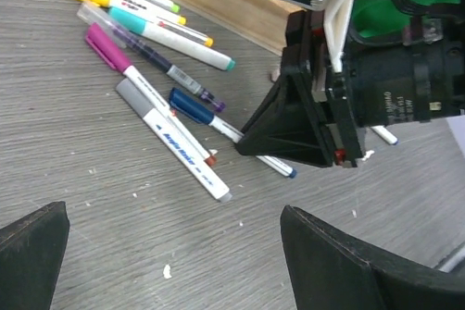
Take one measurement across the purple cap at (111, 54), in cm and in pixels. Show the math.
True size ≈ 4.0 cm
Edges: (88, 29), (125, 70)
Apparent size = sqrt((125 - 88)^2 + (70 - 29)^2) = 55 px
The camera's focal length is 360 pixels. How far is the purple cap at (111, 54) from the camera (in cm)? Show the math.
Distance = focal length * true size / apparent size = 360 * 4.0 / 55 = 26.2 cm
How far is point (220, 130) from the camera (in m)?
0.314
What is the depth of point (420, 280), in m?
0.073
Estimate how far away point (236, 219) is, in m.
0.296
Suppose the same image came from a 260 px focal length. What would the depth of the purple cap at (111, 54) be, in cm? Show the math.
Distance = focal length * true size / apparent size = 260 * 4.0 / 55 = 18.9 cm
